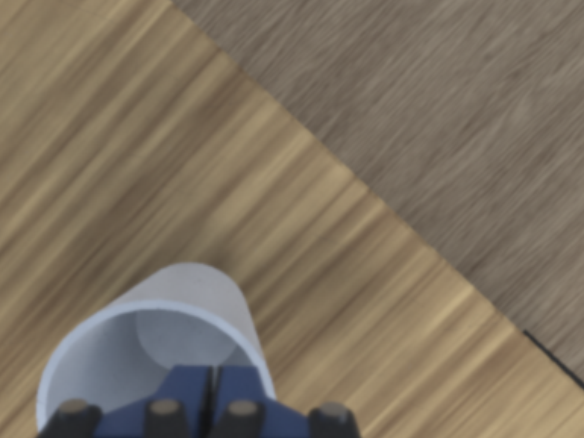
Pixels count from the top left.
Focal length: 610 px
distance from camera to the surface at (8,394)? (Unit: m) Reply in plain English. I'd say 0.293 m.
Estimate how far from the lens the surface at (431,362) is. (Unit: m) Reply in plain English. 0.298 m, roughly.
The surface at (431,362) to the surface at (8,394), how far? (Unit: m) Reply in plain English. About 0.201 m, straight-line.
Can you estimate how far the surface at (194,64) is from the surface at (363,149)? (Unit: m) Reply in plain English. Around 0.635 m, point to point.
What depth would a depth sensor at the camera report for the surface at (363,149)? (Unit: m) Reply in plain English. Approximately 0.883 m.
